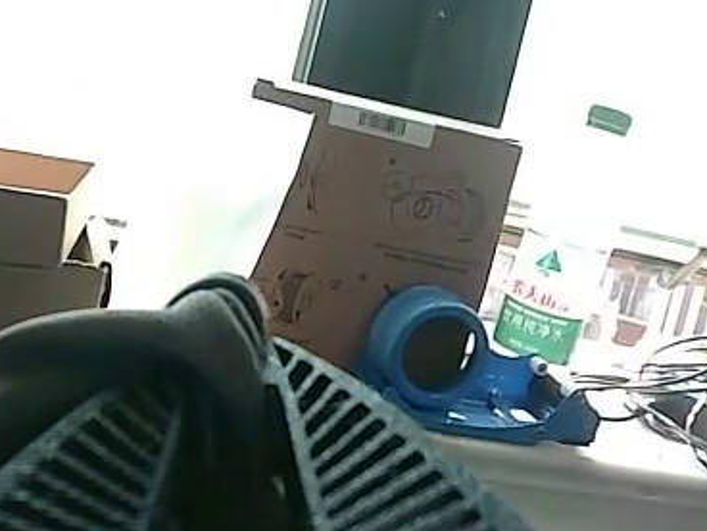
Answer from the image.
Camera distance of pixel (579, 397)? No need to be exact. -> 67 centimeters
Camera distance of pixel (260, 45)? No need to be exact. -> 80 centimeters
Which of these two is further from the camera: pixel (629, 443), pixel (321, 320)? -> Pixel (629, 443)
